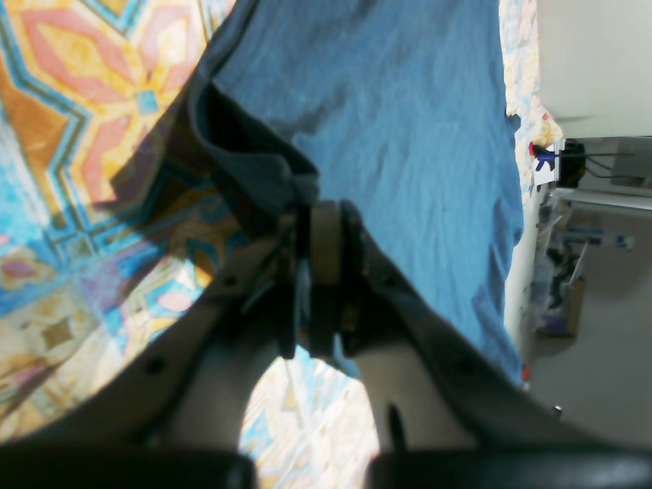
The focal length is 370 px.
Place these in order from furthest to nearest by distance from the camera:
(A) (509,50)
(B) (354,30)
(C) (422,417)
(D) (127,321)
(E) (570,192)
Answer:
(E) (570,192)
(A) (509,50)
(B) (354,30)
(D) (127,321)
(C) (422,417)

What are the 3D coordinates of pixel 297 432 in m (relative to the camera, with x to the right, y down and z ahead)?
(-0.018, 0.121, 0.236)

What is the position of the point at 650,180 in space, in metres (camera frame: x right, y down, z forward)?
(1.161, -0.230, 1.336)

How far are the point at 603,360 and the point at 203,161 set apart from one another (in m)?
2.397

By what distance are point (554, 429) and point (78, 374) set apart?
135 millimetres

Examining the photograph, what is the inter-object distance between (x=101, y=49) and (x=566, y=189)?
178.9cm

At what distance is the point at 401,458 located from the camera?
0.041 meters

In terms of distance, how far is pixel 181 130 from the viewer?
5.55 inches

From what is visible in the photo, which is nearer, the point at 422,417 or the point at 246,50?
the point at 422,417

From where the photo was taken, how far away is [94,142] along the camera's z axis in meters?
0.117

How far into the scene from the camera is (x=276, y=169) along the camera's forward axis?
132mm

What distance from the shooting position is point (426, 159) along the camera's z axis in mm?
297

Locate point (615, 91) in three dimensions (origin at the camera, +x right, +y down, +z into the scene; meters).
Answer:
(0.615, -0.325, 0.794)

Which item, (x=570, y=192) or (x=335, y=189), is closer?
(x=335, y=189)

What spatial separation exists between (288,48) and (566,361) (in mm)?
2365

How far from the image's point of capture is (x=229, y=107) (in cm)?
14.2

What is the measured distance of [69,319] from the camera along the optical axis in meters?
0.117

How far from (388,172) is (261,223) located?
0.122m

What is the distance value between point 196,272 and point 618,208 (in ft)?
6.107

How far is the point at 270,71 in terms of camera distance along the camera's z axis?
0.162 m

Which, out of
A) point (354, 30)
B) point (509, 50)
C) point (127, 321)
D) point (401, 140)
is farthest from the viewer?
point (509, 50)

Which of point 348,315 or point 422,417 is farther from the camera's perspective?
point 348,315

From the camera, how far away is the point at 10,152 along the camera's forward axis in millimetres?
100
